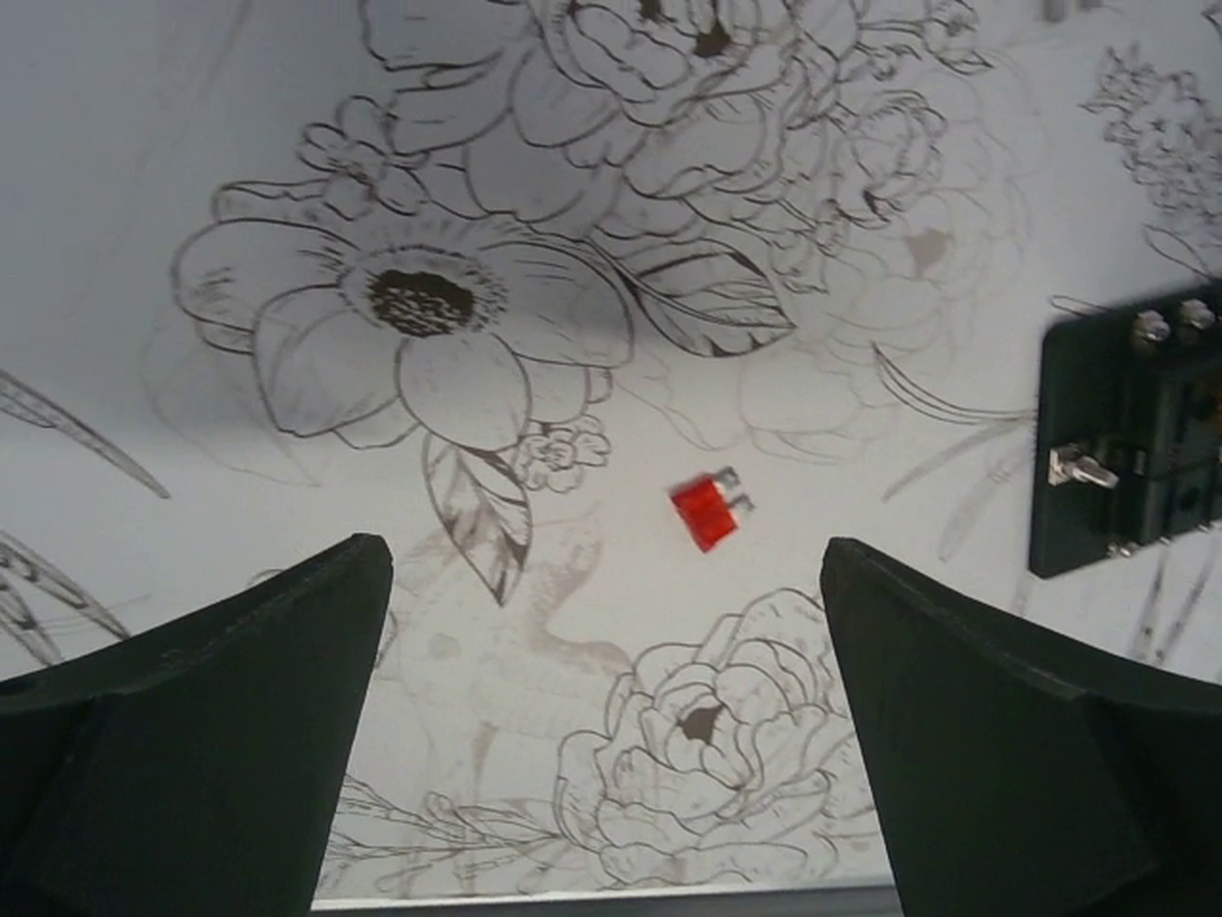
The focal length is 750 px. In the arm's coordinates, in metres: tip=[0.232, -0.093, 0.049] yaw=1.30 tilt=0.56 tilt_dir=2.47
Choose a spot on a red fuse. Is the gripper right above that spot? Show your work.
Red fuse: at (707, 501)
Where the gripper would land: (544, 467)
Gap right in the image ~ 0.044 m
Gap up in the image ~ -0.013 m
Image right, in the arm's axes = (cos(yaw), sin(yaw)) = (cos(1.30), sin(1.30)) = (0.267, 0.964)
Image up, in the arm's axes = (-sin(yaw), cos(yaw)) = (-0.964, 0.267)
Move = gap right * image right + gap up * image up = 0.044 * (0.267, 0.964) + (-0.013) * (-0.964, 0.267) = (0.024, 0.039) m
Goal = tip + move = (0.232, -0.093) + (0.024, 0.039) = (0.256, -0.054) m
Distance to move = sqrt(0.024**2 + 0.039**2) = 0.046 m
Lined up (within 0.02 m)? 0.046 >= 0.02, so no
